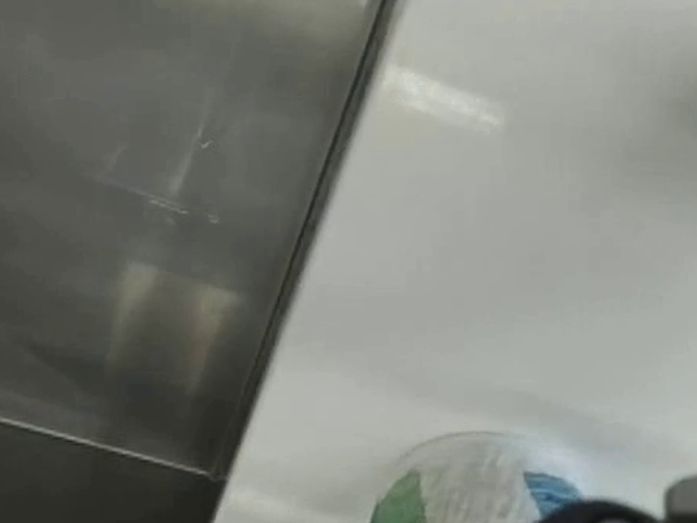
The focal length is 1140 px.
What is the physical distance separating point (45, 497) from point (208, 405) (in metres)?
0.078

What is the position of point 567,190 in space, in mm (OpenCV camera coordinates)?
(52, -17, 267)

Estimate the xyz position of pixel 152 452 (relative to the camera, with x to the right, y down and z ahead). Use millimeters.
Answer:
(-89, 91, 563)

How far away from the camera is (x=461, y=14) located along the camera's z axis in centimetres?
24.9

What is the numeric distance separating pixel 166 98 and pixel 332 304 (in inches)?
8.02

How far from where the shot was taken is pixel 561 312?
286mm

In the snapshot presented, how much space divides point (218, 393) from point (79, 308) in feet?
0.228

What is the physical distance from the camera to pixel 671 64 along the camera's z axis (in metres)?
0.247

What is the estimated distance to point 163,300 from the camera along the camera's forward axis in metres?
0.521

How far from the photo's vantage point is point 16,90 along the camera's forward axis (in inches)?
18.84

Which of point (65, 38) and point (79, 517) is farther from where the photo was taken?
point (79, 517)

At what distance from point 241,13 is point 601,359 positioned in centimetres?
22.2

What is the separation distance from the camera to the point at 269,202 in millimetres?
492

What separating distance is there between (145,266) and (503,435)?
0.242m

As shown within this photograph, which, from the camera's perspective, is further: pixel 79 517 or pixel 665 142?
pixel 79 517

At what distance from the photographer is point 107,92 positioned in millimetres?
474

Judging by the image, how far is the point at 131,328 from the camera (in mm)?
530

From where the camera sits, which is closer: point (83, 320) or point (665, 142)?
point (665, 142)

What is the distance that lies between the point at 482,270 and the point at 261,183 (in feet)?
0.714

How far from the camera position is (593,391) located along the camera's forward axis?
0.300 meters

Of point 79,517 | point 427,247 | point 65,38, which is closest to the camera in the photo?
point 427,247

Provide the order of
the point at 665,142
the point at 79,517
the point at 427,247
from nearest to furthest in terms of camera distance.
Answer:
the point at 665,142
the point at 427,247
the point at 79,517

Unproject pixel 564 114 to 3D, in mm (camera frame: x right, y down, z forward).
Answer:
(49, -34, 257)
